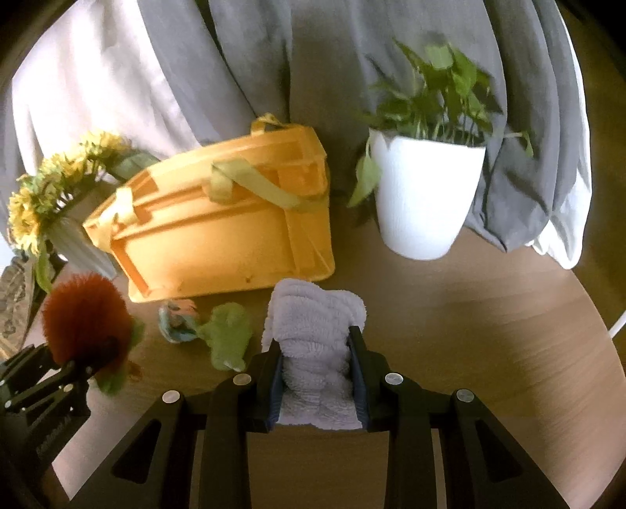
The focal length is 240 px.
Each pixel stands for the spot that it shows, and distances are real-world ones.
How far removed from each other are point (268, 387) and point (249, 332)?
0.464ft

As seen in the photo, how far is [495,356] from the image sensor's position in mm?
178

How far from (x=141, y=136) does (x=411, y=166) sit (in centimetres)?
42.3

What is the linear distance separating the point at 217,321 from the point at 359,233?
23.0 cm

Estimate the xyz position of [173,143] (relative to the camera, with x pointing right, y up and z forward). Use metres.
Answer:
(-0.254, 0.223, 0.328)

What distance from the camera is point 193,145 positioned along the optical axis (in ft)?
1.228

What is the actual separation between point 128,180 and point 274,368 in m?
0.398

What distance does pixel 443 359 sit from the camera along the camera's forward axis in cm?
18.9

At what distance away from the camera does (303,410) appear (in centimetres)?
9.2

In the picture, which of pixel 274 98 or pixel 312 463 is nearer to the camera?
pixel 312 463

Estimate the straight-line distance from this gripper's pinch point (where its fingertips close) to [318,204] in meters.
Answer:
0.128

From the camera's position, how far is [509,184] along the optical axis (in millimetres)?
257

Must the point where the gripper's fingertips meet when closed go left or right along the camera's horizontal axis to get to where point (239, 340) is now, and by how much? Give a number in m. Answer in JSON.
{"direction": "left", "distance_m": 0.067}

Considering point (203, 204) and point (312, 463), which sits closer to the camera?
point (312, 463)

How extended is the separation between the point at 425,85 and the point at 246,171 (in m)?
0.187

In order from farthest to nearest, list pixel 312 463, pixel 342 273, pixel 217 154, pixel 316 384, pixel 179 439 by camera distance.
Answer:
pixel 217 154 → pixel 342 273 → pixel 312 463 → pixel 316 384 → pixel 179 439

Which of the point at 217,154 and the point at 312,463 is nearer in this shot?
the point at 312,463

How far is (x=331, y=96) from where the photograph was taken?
0.860ft

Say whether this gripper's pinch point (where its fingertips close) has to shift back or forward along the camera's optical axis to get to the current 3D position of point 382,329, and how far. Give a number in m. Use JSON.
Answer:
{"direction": "forward", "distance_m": 0.093}

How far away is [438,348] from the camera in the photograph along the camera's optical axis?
0.198m

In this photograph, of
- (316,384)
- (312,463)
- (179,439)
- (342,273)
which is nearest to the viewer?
(179,439)

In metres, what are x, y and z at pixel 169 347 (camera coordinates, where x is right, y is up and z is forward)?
(-0.163, -0.086, 0.220)

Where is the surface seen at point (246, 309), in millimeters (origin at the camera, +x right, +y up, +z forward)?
(-77, -43, 252)

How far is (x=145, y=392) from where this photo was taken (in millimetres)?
179

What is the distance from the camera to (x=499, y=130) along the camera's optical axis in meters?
0.229

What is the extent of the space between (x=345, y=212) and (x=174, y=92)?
40.1 cm

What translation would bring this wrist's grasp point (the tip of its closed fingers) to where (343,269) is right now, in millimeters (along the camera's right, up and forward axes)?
(31, 36, 159)
